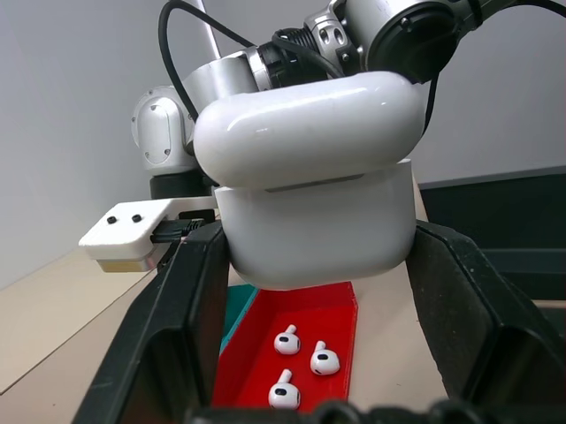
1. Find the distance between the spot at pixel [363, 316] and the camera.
26.4 centimeters.
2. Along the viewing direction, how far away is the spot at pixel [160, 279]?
6.9 centimeters.
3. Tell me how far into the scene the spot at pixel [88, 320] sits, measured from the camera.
41.4 centimeters.
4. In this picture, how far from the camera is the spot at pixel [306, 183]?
8.4 centimeters.
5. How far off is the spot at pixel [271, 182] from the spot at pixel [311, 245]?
2.0 centimeters.
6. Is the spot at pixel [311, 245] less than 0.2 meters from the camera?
Yep.
